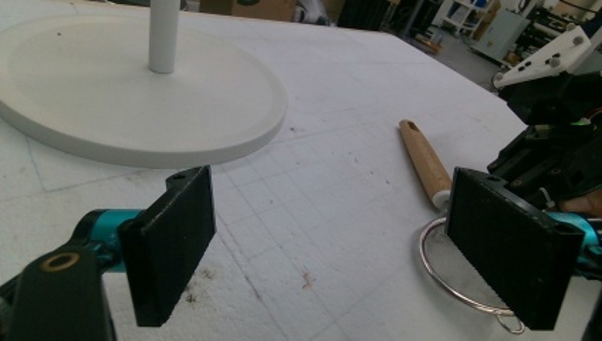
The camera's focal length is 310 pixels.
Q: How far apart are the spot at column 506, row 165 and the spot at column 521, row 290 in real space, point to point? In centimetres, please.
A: Best guess: 21.2 centimetres.
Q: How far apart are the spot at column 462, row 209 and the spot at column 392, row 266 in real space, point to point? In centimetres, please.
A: Best guess: 10.3 centimetres.
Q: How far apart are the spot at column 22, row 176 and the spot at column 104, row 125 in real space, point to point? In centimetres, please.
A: Best guess: 4.7 centimetres.
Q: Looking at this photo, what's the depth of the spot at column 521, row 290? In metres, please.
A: Somewhere near 0.070 metres.
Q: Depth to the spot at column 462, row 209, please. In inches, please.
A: That's 3.6 inches.
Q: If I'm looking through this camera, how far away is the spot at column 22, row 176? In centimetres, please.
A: It's 15.1 centimetres away.
